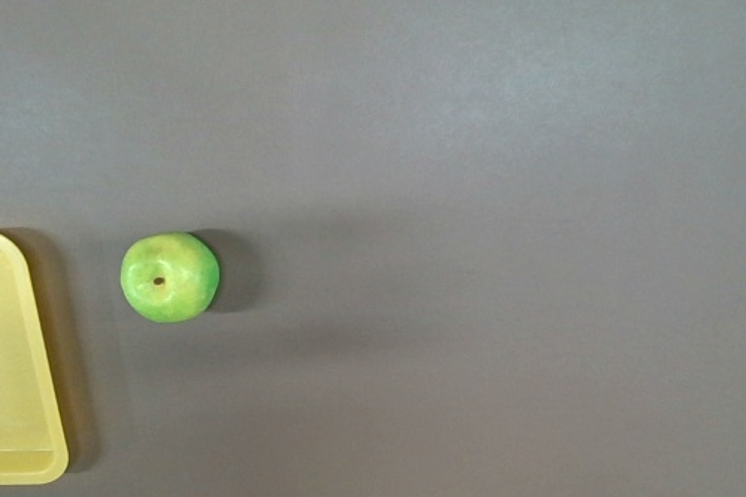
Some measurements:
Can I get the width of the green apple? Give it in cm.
8 centimetres

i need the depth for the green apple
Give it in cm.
49 centimetres

